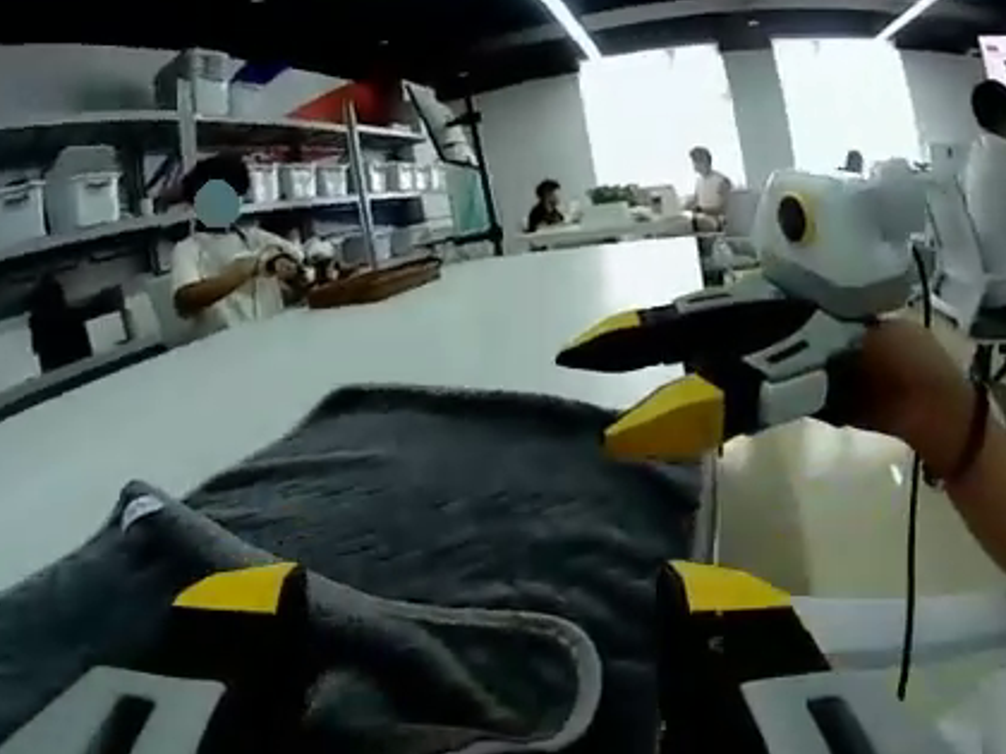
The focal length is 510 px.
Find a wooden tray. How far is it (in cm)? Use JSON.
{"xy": [377, 286], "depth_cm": 125.5}
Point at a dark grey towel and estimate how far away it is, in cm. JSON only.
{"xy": [456, 501], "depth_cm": 28.4}
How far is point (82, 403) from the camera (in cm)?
72.0
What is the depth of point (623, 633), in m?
0.162
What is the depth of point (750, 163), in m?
4.405
